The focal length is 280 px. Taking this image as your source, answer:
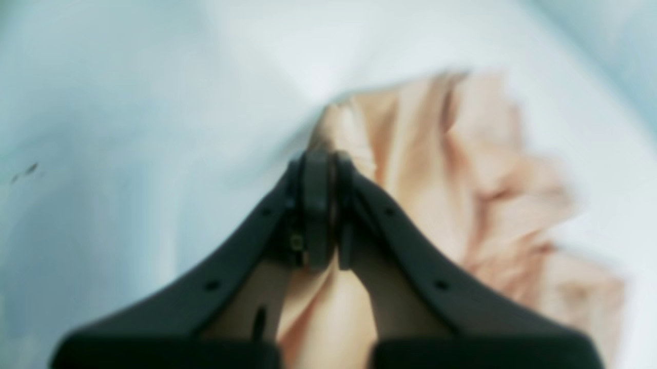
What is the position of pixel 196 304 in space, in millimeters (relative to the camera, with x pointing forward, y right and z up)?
(53, -25, -23)

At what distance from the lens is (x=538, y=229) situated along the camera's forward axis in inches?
10.02

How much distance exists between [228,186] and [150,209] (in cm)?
6.1

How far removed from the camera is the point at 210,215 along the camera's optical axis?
223 mm

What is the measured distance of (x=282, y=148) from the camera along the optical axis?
0.243m

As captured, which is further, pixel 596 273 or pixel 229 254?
pixel 596 273

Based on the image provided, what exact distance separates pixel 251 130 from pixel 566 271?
0.306 meters

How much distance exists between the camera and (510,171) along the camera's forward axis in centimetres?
26.5

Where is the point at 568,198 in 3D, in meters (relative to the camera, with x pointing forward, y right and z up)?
(0.266, 0.228, -0.013)

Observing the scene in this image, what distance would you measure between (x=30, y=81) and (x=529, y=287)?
1.534 ft

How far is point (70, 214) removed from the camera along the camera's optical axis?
8.38 inches

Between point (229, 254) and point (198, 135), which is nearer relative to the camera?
point (229, 254)

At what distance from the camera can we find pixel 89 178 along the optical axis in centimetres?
22.1

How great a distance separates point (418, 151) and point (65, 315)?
0.993 ft

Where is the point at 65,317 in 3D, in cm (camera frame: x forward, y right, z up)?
(19.6, -18.7, -9.4)

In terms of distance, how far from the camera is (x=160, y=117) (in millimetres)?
240

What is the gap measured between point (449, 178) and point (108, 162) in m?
0.290

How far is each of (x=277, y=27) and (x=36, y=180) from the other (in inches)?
9.57

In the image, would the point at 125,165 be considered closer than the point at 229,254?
No

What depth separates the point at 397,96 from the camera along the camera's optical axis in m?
0.272

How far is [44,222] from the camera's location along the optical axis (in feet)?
0.688
